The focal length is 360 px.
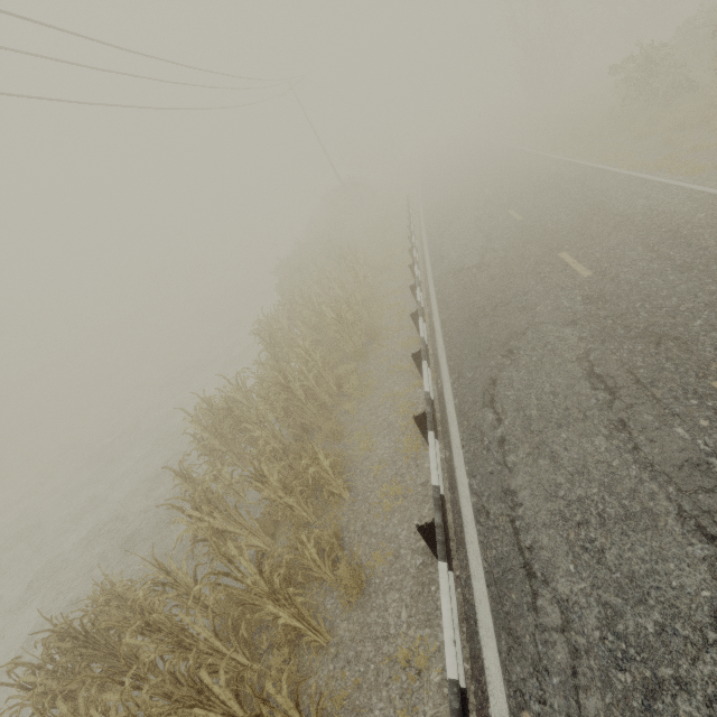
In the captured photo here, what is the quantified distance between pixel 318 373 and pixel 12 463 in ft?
88.3

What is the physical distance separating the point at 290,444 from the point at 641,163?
1544cm

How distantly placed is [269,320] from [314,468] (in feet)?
26.7

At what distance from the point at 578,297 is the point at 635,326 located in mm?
1647

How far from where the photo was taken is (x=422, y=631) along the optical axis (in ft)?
14.3

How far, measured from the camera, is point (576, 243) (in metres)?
9.73

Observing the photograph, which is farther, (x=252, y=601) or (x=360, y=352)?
(x=360, y=352)

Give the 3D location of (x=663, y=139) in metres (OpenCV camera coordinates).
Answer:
(11.05, -7.93, 12.98)

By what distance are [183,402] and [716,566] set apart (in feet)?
57.1

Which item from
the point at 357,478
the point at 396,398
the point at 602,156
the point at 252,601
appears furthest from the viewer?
the point at 602,156

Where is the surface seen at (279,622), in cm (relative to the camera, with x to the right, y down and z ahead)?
(-89, 298, 405)

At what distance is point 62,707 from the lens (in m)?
4.47

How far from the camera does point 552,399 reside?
5.93 meters

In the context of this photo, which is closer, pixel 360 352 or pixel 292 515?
pixel 292 515

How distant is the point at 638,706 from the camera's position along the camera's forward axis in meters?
2.99

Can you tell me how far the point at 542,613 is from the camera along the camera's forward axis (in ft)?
12.5

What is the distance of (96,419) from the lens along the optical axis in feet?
72.1

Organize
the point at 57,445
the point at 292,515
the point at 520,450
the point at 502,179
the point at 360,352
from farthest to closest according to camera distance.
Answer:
the point at 57,445, the point at 502,179, the point at 360,352, the point at 292,515, the point at 520,450

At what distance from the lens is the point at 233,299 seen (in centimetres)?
3303

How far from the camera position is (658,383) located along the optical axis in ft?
17.1
